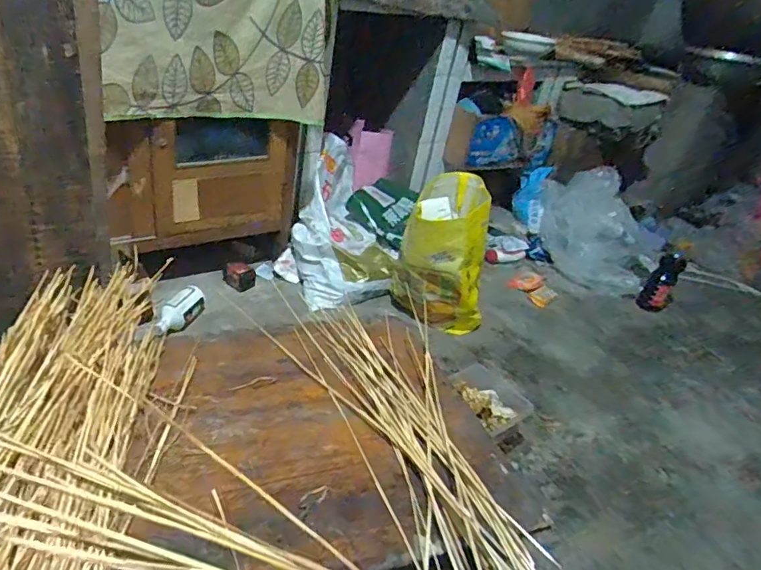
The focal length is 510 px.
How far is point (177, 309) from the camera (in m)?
1.285
